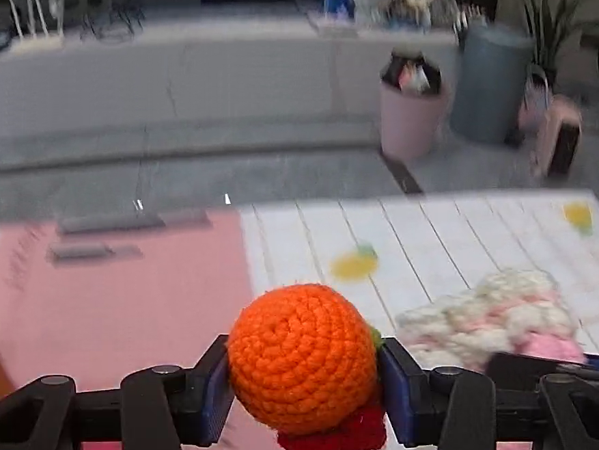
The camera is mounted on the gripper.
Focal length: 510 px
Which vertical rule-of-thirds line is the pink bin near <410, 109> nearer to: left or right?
Right.

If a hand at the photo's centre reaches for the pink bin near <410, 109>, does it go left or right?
Right.

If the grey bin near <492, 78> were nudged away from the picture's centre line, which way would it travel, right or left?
Right.

